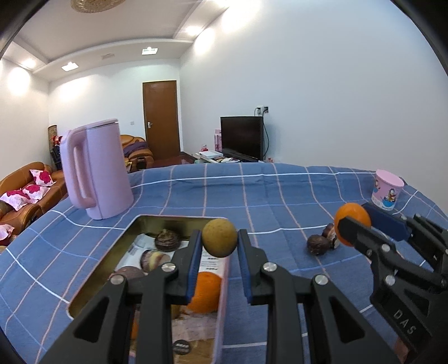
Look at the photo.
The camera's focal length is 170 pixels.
Which of the two, the pink kettle or the pink rectangular tin, is further from the camera?

The pink kettle is the farther one.

How wide must the gripper open to fit around the small tan round fruit?

I'd put it at 2.4 cm.

Which is nearer to us in this shot, the blue checked tablecloth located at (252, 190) or the small tan round fruit?

The small tan round fruit is nearer the lens.

How far is the pink kettle located at (96, 170) away from the blue checked tablecloth?

35.1 cm

